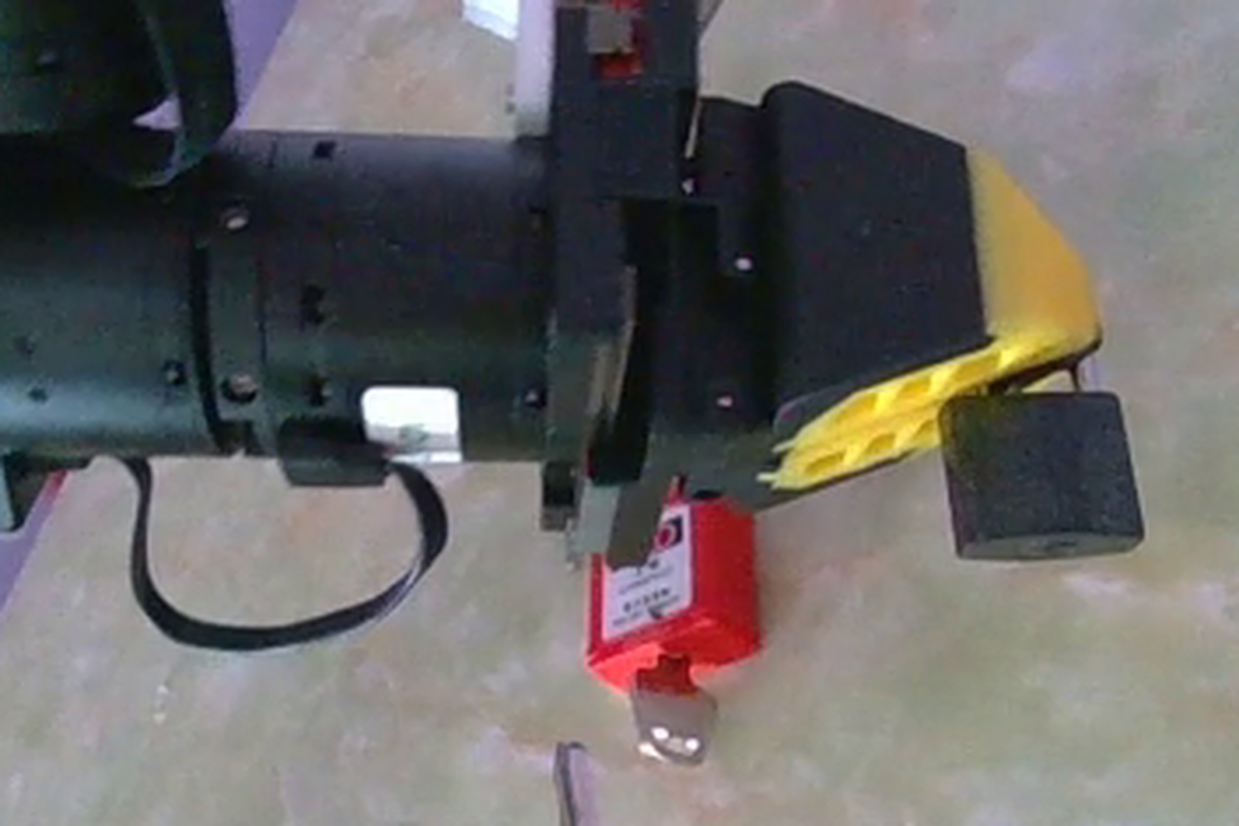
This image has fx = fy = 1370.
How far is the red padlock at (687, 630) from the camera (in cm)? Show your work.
Physical size ≈ 4.2 cm
Endpoints: (589, 630), (757, 630)
Size in the image = 757 - 589 = 168 px
Distance = focal length · physical size / size in the image = 1370 · 4.2 / 168 = 34.2 cm
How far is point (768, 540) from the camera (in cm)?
34.2
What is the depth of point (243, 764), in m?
0.46
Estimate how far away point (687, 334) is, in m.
0.22
